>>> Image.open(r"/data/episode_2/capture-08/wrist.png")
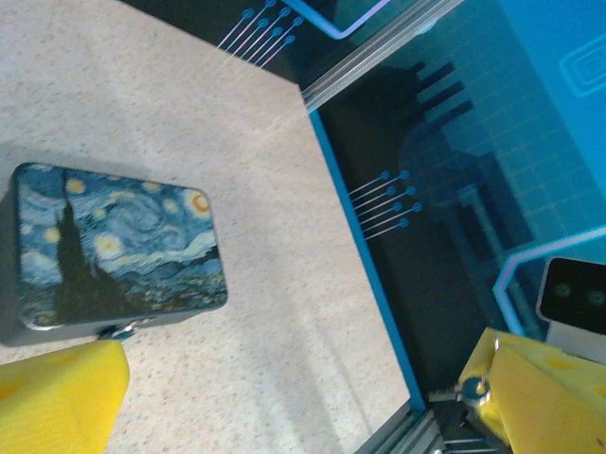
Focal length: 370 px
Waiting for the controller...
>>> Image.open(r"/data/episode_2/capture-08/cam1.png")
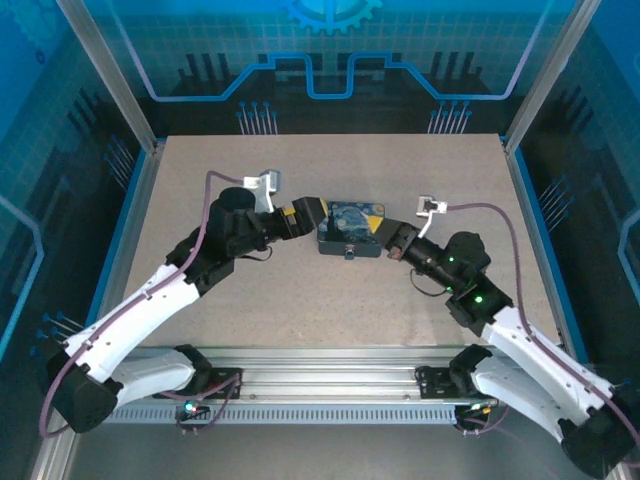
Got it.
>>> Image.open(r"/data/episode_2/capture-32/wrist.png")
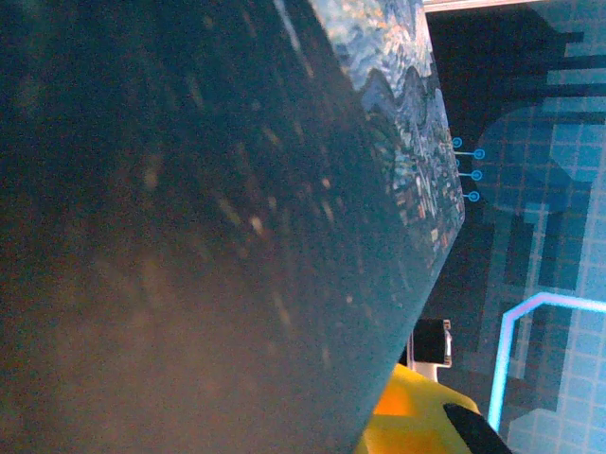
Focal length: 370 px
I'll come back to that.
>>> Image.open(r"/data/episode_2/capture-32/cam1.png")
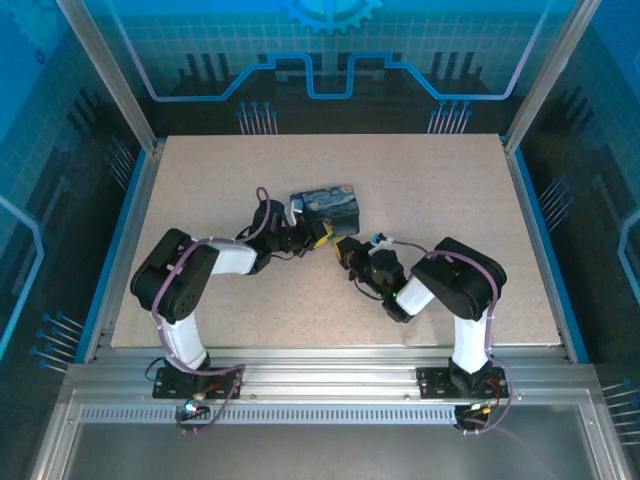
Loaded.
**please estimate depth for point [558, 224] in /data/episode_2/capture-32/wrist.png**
59.3 centimetres

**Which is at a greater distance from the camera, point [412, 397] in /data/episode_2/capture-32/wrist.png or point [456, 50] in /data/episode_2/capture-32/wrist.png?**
point [456, 50] in /data/episode_2/capture-32/wrist.png

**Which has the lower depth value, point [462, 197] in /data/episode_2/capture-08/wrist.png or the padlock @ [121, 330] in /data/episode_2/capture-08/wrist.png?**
the padlock @ [121, 330] in /data/episode_2/capture-08/wrist.png

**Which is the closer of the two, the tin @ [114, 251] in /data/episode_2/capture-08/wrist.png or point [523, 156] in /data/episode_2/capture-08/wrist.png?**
the tin @ [114, 251] in /data/episode_2/capture-08/wrist.png

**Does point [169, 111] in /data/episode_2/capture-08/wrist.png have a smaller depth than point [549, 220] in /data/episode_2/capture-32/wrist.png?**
yes

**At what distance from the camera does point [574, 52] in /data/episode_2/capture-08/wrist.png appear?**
59.2 centimetres

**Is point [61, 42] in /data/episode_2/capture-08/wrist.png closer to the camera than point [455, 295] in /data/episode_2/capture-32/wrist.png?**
yes

